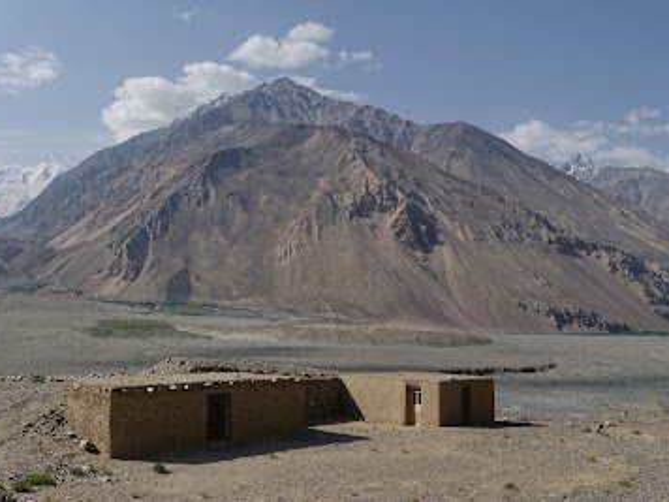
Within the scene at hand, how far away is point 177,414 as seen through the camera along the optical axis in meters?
22.2

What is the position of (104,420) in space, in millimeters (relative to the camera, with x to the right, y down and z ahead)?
(-4885, 3604, 21414)

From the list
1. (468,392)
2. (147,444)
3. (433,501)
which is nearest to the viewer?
(433,501)

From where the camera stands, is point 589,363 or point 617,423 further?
point 589,363

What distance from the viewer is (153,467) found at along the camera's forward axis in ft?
66.5

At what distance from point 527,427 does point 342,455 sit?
7.88 m

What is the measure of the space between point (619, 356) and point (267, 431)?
5245 cm

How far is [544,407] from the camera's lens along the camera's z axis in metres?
38.8

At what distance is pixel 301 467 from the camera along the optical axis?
20.2 m

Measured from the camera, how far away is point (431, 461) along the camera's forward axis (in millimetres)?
20940

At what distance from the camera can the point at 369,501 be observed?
55.7 feet

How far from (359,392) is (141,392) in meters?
8.48

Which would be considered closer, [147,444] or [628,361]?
[147,444]

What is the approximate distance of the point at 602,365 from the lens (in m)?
62.3

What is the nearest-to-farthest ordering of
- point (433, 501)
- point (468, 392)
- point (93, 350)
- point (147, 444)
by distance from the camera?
point (433, 501)
point (147, 444)
point (468, 392)
point (93, 350)

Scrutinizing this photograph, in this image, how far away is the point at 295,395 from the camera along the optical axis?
82.2ft

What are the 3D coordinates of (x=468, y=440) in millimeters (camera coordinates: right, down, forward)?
(3296, 4657, 24069)

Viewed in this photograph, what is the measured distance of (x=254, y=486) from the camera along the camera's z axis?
18354 mm

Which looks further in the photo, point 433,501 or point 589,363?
point 589,363

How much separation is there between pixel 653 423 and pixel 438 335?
48838mm

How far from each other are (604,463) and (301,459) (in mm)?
6434

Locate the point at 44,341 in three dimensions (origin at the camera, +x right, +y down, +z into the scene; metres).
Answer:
(-19.49, 6.08, 67.99)

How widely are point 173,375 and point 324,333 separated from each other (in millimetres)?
51507
